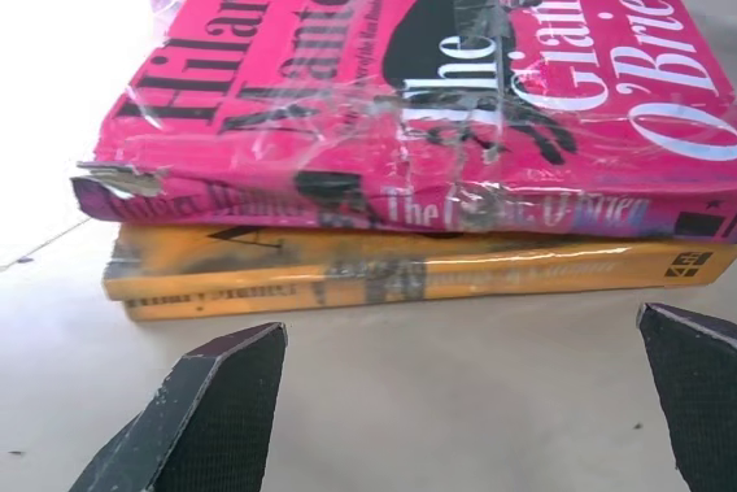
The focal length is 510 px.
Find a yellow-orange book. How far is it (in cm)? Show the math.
Pixel: (389, 274)
Opposite edges: (104, 273), (722, 273)
Apparent size = 722 − 104 = 618 px
Real size ≈ 19.6 cm
Distance = focal length × real size ÷ apparent size = 510 × 19.6 ÷ 618 = 16.2 cm
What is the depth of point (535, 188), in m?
0.15
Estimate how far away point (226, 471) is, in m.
0.07
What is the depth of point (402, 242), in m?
0.16
